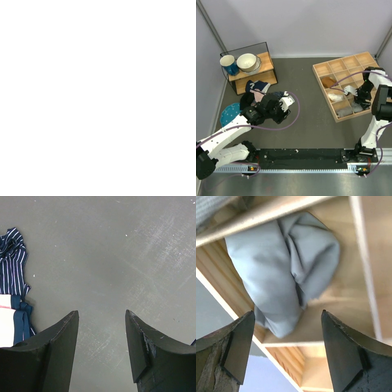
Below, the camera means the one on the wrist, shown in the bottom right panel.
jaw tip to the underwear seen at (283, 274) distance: 4 cm
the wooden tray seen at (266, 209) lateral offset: Left by 1 cm
